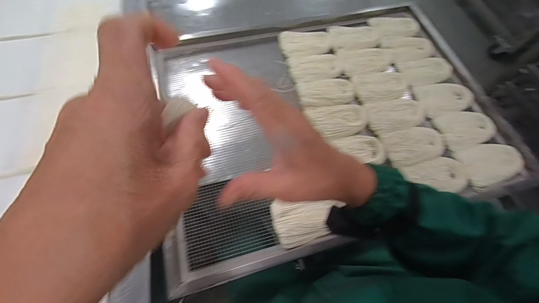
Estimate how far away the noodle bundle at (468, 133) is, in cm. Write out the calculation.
Edge pixels: (442, 135), (491, 120)
True size ~ 12.3 cm
Apparent size = sqrt((491 - 442)**2 + (135 - 120)**2) = 51 px
Focal length ~ 230 px
Distance from the camera = focal length * true size / apparent size = 230 * 12.3 / 51 = 55.5 cm
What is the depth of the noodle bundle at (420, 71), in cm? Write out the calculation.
Edge pixels: (399, 72), (450, 64)
True size ~ 13.6 cm
Apparent size = sqrt((450 - 399)**2 + (72 - 64)**2) = 52 px
Distance from the camera = focal length * true size / apparent size = 230 * 13.6 / 52 = 60.2 cm
